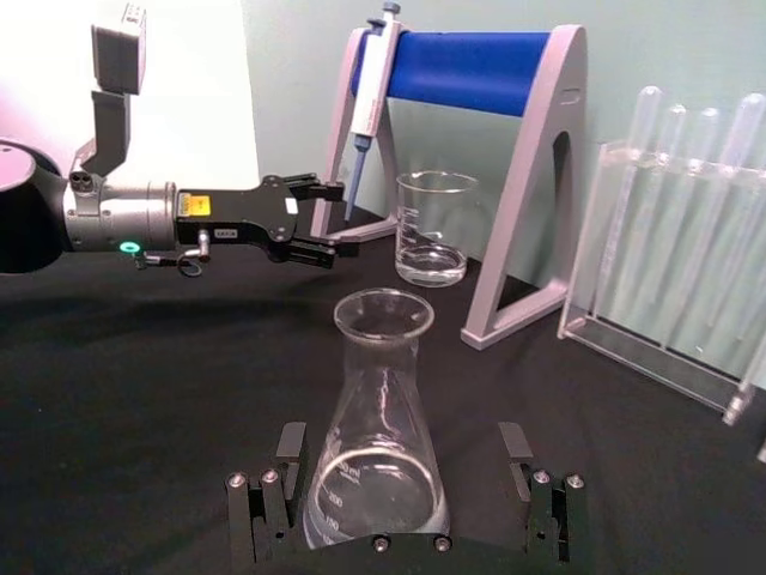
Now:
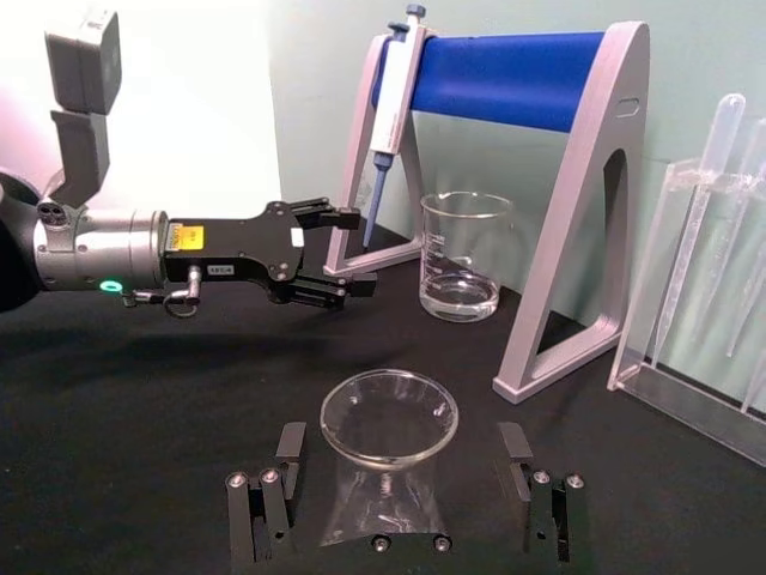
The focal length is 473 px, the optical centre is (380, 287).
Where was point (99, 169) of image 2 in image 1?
[125, 142]
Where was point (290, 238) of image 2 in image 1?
[285, 207]
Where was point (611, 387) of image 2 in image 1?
[560, 336]
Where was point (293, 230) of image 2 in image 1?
[288, 200]
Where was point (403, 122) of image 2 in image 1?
[381, 108]
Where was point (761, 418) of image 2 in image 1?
[679, 356]
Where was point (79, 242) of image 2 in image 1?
[103, 207]
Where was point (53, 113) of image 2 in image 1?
[93, 92]
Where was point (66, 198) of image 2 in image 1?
[94, 167]
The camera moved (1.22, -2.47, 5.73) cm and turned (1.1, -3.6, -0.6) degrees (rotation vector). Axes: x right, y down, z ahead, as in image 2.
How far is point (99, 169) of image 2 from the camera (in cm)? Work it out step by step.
Same point in image 1: (125, 142)
Lens distortion: small
Corrected for the turn = (125, 142) rotated by (-1.1, 3.6, 0.6) degrees = (165, 154)
Shift in x = 165 - 99 = 66 px
Pixels from centre = 165 - 380 = -215 px
Depth = (focal length * move right - pixels from centre * move ahead) / shift = (473 * 1.22 - (-215) * 5.73) / 66 = (577.06 - (-1231.95)) / 66 = 1809.01 / 66 = 27.4 cm
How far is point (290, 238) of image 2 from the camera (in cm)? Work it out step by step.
Same point in image 1: (285, 207)
Lens distortion: small
Corrected for the turn = (285, 207) rotated by (-1.1, 3.6, 0.6) degrees = (317, 216)
Shift in x = 317 - 290 = 27 px
Pixels from centre = 317 - 380 = -63 px
Depth = (focal length * move right - pixels from centre * move ahead) / shift = (473 * 1.22 - (-63) * 5.73) / 27 = (577.06 - (-360.99)) / 27 = 938.05 / 27 = 34.7 cm
